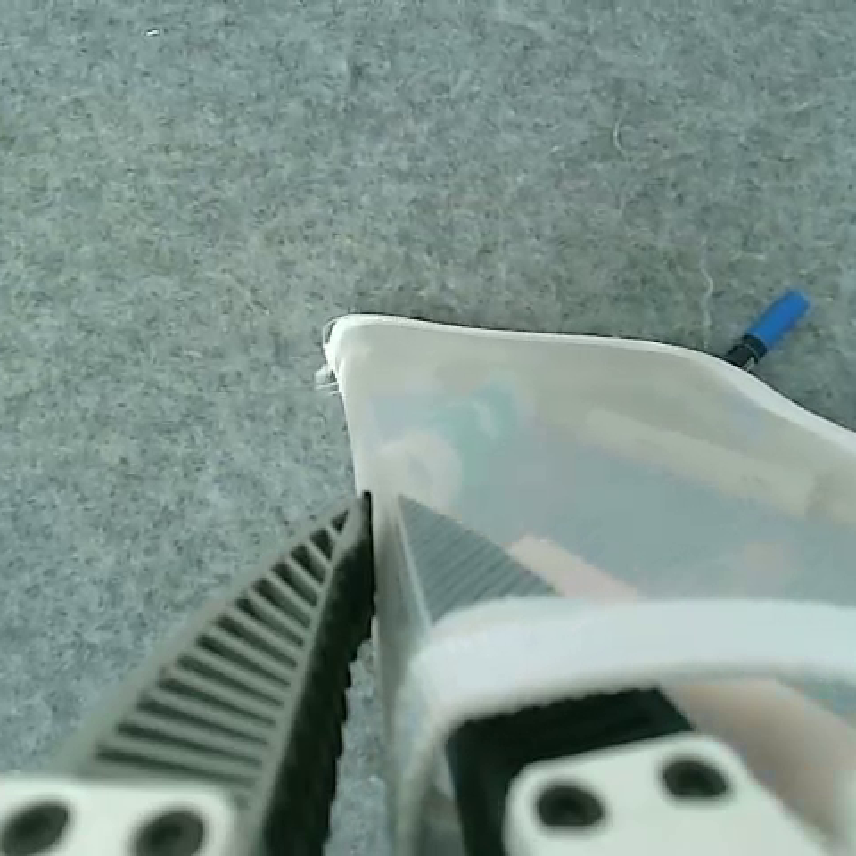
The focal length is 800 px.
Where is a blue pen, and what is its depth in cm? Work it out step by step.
Position in the image: (785, 312)
Opposite edges: (735, 364), (803, 296)
Size in the image = sqrt((803 - 735)^2 + (364 - 296)^2) = 96 px
Actual size ≈ 3.3 cm
Depth = focal length * actual size / size in the image = 800 * 3.3 / 96 = 27.5 cm
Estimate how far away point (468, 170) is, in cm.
28.6
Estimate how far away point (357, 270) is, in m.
0.279
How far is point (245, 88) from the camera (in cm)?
28.9
